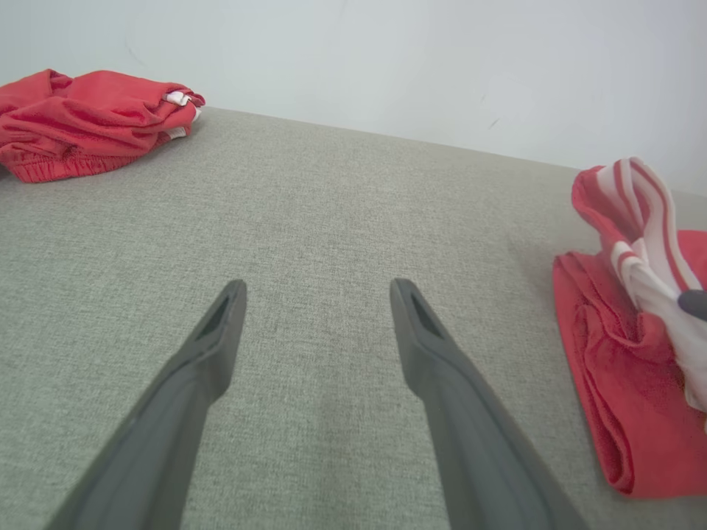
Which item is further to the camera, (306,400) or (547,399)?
(547,399)

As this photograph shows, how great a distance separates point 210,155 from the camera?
0.30 m

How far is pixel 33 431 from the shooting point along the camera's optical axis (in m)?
0.12

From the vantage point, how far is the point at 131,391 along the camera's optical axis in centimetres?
14.5

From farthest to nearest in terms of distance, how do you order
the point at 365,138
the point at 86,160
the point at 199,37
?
1. the point at 199,37
2. the point at 365,138
3. the point at 86,160

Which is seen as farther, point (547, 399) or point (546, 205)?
point (546, 205)

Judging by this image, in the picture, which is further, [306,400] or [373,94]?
[373,94]

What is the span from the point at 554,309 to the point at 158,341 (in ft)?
0.76

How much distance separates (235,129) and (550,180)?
1.106 ft

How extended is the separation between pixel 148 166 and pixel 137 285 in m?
0.14

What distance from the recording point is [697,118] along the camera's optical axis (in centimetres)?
62.5

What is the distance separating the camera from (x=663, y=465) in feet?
0.55

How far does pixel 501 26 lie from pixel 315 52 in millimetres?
269

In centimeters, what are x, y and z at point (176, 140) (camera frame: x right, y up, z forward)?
(-16.5, 11.7, 32.0)

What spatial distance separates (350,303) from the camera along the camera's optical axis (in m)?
0.20

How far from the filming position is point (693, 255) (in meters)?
0.23

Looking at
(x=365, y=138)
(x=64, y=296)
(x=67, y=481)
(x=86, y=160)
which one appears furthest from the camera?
(x=365, y=138)

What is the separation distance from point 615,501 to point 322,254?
18.9 centimetres

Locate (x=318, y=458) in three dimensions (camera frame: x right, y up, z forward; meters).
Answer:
(-0.015, -0.082, 0.146)

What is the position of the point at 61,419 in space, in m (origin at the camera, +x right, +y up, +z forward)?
(-0.122, -0.065, 0.131)

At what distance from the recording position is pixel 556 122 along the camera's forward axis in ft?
2.04

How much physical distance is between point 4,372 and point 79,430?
0.162 feet

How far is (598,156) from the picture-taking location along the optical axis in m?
0.66
